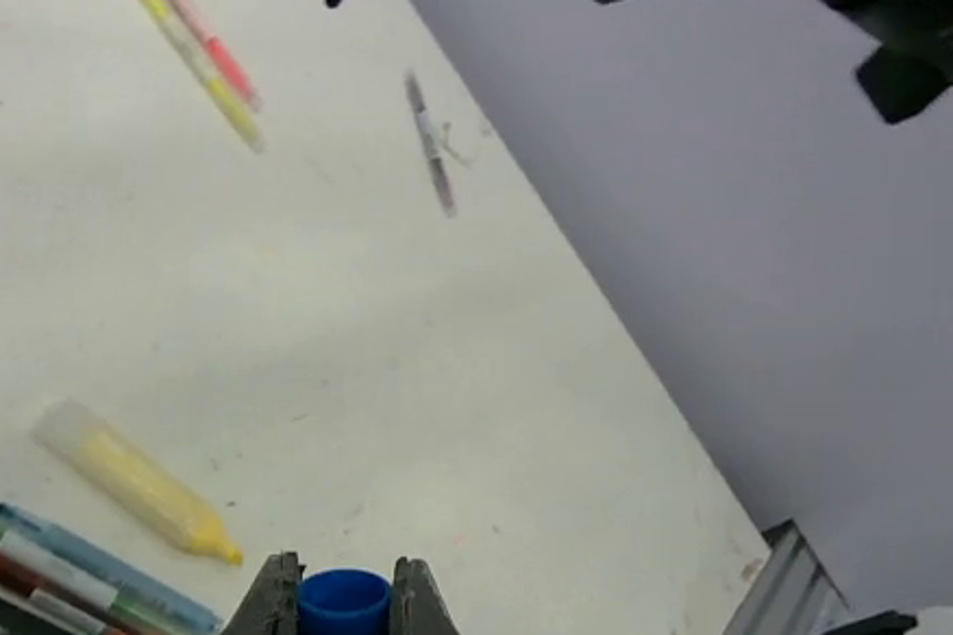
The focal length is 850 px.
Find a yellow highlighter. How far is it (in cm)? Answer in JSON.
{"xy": [68, 429], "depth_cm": 35.8}
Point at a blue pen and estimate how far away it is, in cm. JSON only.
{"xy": [55, 538], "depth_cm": 33.0}
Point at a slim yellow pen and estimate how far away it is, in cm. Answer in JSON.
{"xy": [238, 114], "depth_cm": 53.7}
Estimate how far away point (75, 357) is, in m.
0.381
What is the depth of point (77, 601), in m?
0.326
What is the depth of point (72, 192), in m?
0.423
